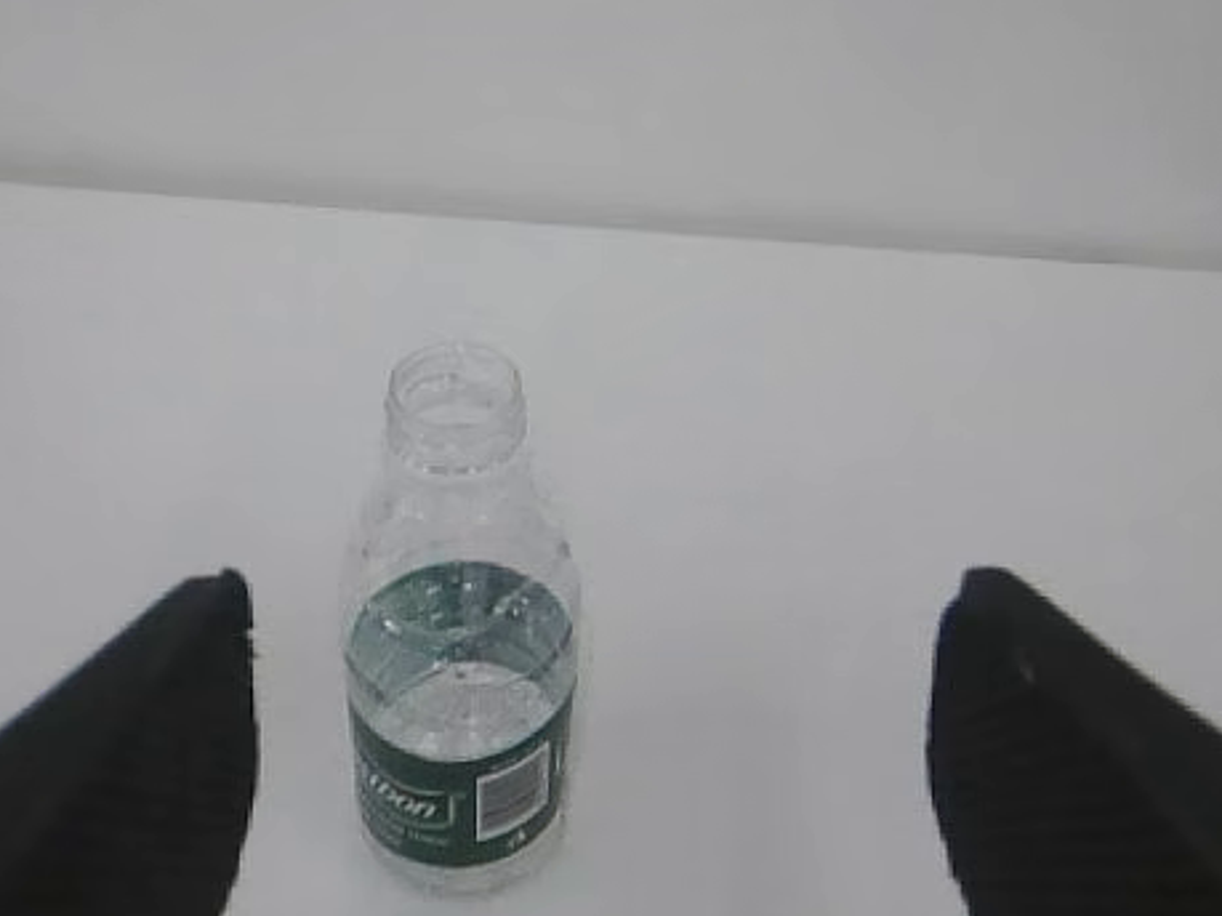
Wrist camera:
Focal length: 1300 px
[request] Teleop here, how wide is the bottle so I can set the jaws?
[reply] 2.2 inches
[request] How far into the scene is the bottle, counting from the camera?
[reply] 11.8 inches
